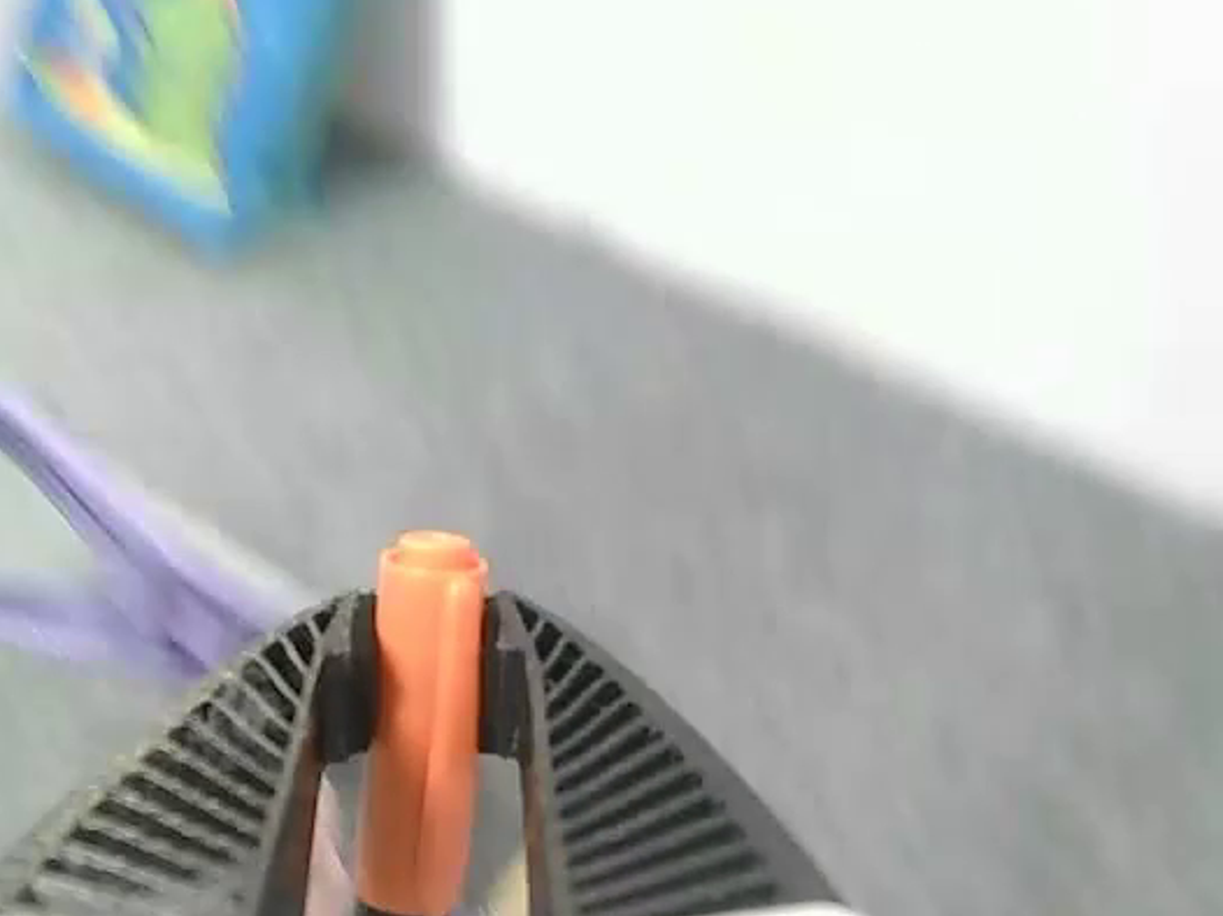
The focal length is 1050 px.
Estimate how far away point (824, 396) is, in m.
0.491
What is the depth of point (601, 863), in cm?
8.5
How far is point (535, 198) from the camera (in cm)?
58.8
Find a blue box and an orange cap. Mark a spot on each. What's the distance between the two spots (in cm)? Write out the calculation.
Blue box: pixel (177, 47), depth ≈ 55.0 cm
Orange cap: pixel (424, 698), depth ≈ 12.4 cm
Gap across the image ≈ 27.8 cm
Depth gap = 55.0 - 12.4 = 42.6 cm
Straight-line distance = √(gap across the image² + depth gap²) = √(27.8² + 42.6²) = 50.9 cm
